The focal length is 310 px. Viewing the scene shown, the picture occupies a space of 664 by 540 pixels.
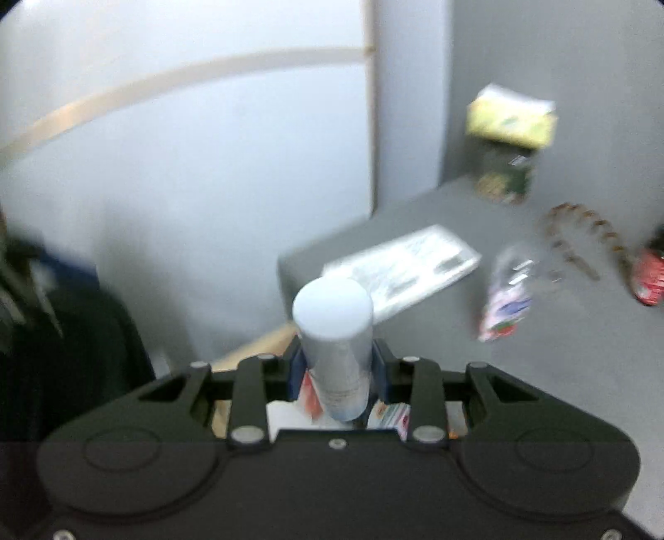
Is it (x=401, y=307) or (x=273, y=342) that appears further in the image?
(x=273, y=342)

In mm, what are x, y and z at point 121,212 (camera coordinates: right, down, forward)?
(-287, -82, 320)

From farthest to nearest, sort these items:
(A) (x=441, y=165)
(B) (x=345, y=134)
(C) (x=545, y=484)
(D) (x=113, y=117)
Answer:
(A) (x=441, y=165), (B) (x=345, y=134), (D) (x=113, y=117), (C) (x=545, y=484)

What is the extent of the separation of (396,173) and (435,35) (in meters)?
0.313

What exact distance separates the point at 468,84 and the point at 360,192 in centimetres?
31.6

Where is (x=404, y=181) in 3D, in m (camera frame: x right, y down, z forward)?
(0.134, -0.198, 0.623)

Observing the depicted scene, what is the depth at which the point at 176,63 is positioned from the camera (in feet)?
0.868

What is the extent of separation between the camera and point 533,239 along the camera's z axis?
367mm

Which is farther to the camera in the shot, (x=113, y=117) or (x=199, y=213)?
(x=199, y=213)

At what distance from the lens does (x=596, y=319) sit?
0.246m

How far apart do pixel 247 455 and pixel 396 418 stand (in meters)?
0.260

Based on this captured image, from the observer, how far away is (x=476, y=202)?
1.486ft

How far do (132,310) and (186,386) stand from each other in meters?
0.429

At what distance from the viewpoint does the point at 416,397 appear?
0.236ft

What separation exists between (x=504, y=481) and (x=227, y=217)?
1.494 feet

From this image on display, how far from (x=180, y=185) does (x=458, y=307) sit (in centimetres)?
37.1

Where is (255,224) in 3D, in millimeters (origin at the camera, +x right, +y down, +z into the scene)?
(-136, -80, 465)

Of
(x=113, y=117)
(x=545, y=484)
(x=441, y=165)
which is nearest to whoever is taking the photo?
(x=545, y=484)

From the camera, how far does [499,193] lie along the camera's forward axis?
1.469ft

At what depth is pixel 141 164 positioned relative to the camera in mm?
309

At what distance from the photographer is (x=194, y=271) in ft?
1.436

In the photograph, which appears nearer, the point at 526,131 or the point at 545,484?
the point at 545,484

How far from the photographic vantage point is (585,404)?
0.585 feet
